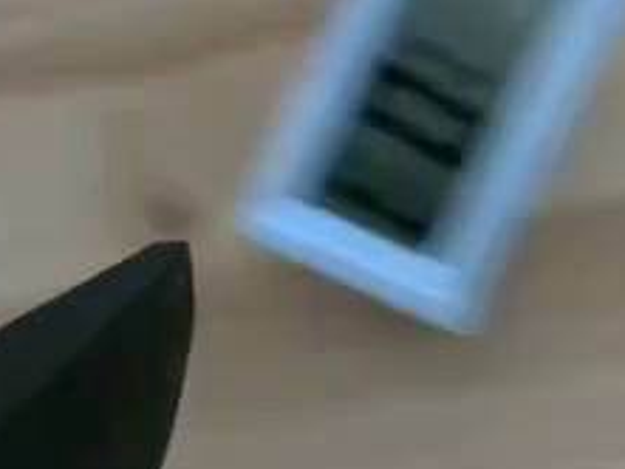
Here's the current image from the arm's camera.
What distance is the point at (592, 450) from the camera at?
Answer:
16.2 centimetres.
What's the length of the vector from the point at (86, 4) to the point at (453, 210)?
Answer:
6.8 centimetres.
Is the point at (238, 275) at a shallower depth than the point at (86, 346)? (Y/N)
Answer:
N.
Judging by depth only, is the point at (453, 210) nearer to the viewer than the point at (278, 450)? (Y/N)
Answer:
Y.
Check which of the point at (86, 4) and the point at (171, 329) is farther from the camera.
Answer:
The point at (86, 4).
